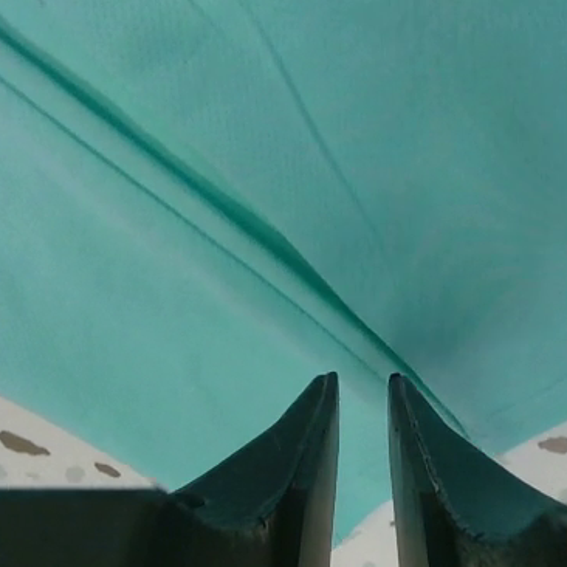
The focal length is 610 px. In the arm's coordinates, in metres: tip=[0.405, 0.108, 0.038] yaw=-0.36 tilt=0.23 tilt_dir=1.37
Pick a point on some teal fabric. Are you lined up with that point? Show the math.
Teal fabric: at (185, 175)
Where the gripper would land: (365, 319)
Error right in the picture ≈ -0.043 m
Error up in the picture ≈ 0.043 m
Picture right, in the arm's axes = (cos(yaw), sin(yaw)) = (cos(-0.36), sin(-0.36)) = (0.936, -0.352)
Picture up, in the arm's axes = (-sin(yaw), cos(yaw)) = (0.352, 0.936)
Move = error right × picture right + error up × picture up = -0.043 × (0.936, -0.352) + 0.043 × (0.352, 0.936) = (-0.025, 0.055) m
New position = tip + move = (0.405, 0.108) + (-0.025, 0.055) = (0.380, 0.163) m
Length of the move = √((-0.025)² + 0.055²) = 0.060 m
Lined up (within 0.02 m)? 0.060 ≥ 0.02, so no
